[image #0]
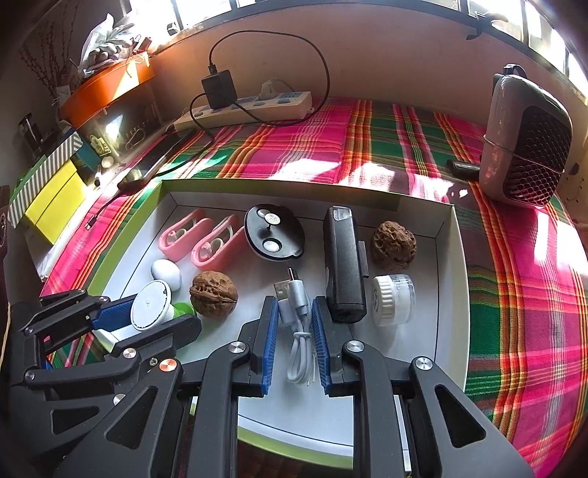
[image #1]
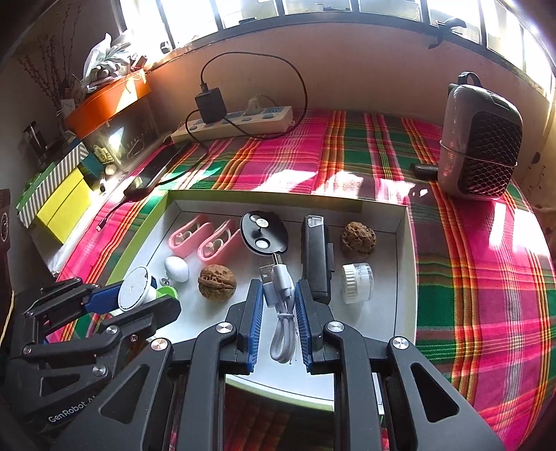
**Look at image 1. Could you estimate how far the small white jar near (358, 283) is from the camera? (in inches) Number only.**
4.9

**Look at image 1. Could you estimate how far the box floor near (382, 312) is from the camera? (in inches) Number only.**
5.2

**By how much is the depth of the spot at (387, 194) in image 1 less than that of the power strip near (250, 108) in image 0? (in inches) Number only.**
3.7

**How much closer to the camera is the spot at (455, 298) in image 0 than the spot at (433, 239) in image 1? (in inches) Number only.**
2.6

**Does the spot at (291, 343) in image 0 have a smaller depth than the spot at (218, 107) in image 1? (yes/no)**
yes

